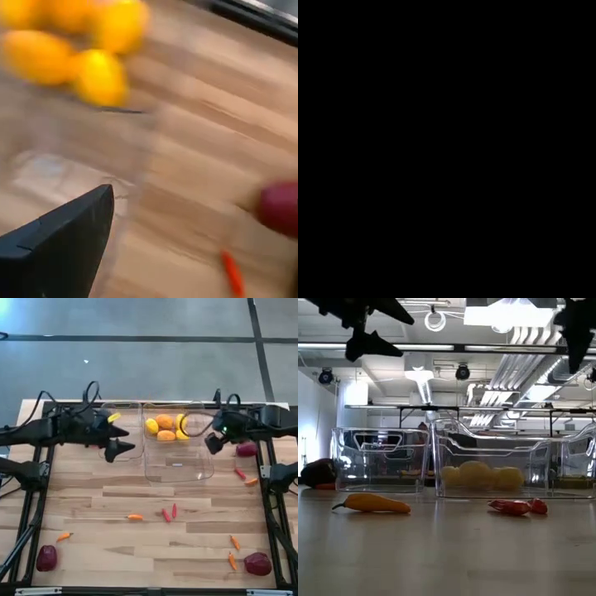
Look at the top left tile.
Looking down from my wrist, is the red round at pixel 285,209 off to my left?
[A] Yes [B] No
[B]
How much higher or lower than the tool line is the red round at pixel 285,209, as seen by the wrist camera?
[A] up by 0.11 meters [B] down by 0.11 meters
[B]
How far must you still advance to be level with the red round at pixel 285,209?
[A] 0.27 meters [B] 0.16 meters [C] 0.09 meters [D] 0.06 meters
[B]
